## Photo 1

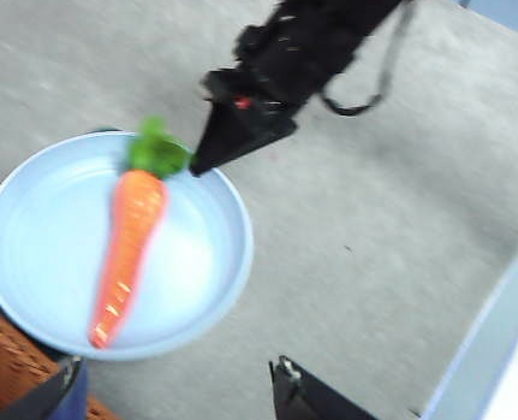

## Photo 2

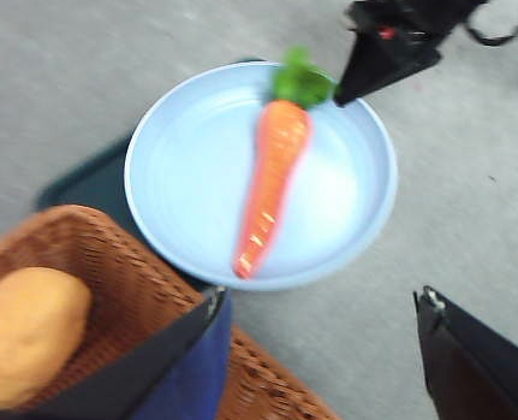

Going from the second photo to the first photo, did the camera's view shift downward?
no
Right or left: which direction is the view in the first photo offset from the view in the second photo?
right
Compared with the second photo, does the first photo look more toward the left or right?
right
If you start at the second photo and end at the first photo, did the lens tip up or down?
up
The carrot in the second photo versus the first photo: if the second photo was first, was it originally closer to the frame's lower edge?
no
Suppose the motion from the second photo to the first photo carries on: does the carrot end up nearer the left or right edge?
left
